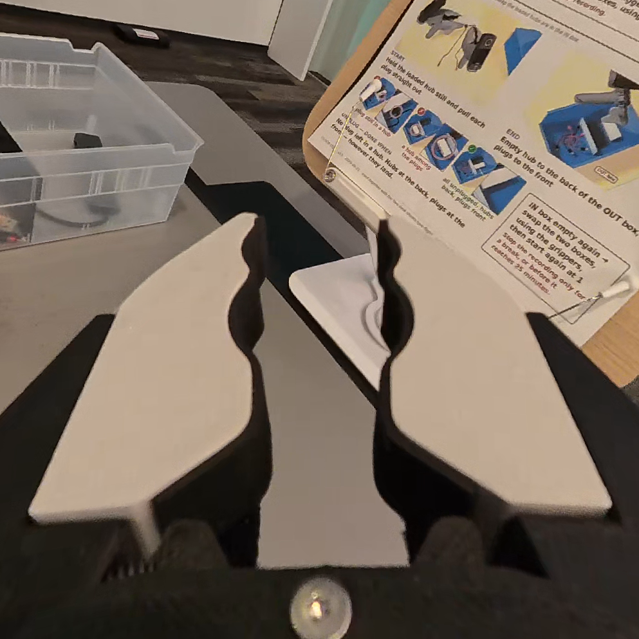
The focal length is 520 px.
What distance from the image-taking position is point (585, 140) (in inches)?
13.41

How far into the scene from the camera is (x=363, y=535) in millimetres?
382

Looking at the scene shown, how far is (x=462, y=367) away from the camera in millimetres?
84

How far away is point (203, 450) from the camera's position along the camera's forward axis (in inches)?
2.89

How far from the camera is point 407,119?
0.41 meters

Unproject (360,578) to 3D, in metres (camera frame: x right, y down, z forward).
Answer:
(0.004, 0.026, 0.057)

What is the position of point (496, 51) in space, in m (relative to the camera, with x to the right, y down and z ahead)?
(0.138, -0.209, 0.372)

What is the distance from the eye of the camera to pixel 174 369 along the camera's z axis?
3.35 inches

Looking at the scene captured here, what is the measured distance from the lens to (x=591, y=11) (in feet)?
1.11

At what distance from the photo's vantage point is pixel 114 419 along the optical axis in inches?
3.05

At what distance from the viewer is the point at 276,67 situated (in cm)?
334.9
